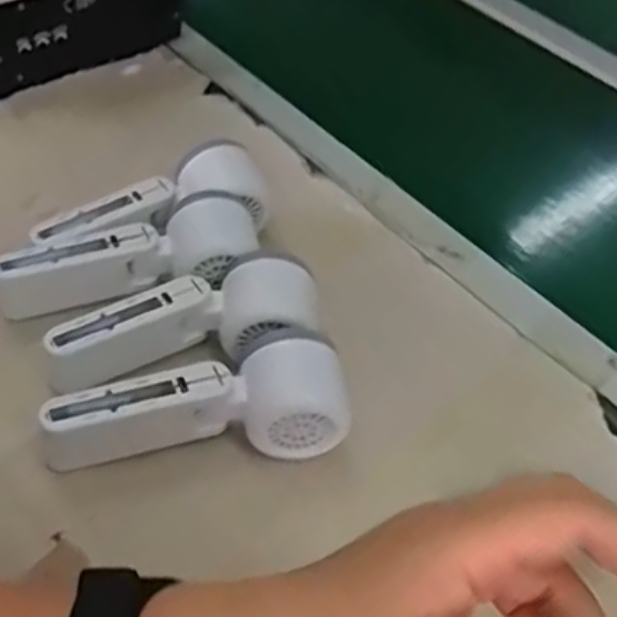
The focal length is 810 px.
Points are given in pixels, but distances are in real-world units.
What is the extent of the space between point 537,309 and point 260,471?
0.234 meters

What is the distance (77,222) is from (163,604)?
0.301 m

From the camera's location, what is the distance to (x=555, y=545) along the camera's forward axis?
247mm

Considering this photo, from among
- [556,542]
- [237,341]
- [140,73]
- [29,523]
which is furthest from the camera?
[140,73]

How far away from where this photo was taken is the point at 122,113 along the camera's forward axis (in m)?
0.627

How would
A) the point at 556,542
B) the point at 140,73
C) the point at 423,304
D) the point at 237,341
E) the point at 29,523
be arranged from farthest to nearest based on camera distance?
1. the point at 140,73
2. the point at 423,304
3. the point at 237,341
4. the point at 29,523
5. the point at 556,542

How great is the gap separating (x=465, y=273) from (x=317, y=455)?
0.641 feet

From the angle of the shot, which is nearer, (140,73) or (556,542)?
(556,542)

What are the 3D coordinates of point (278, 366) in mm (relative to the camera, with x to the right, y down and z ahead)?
(-17, 32, 439)

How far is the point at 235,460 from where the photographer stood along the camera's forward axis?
0.451m

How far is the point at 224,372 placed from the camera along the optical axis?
0.438 meters

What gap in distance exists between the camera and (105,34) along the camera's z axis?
656mm

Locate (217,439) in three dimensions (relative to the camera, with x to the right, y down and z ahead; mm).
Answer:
(-52, 74, 452)

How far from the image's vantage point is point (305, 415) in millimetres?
430

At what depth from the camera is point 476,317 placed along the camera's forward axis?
56.1cm

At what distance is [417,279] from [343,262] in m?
0.053

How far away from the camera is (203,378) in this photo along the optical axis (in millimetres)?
434

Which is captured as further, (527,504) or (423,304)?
(423,304)

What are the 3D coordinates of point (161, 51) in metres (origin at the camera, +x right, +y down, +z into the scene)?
(-0.129, -0.226, 0.701)

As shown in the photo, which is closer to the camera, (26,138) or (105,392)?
(105,392)

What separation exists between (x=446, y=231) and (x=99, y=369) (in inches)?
11.08

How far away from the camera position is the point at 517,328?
1.829ft

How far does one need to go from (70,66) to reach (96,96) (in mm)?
42
